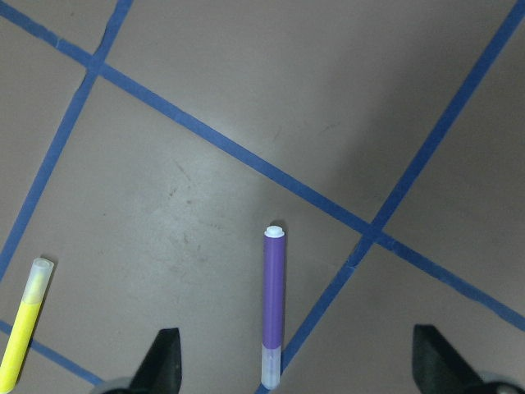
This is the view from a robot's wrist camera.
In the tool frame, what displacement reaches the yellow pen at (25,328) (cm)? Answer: It's 21.6 cm to the left, 7.0 cm down and 15.0 cm forward.
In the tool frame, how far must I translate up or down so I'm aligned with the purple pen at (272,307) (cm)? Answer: Move the gripper 4.4 cm down.
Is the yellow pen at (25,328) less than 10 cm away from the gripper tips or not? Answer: No
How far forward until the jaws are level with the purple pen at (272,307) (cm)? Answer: Roughly 13.5 cm.
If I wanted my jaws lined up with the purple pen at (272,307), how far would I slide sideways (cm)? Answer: About 0.7 cm to the left, I think.
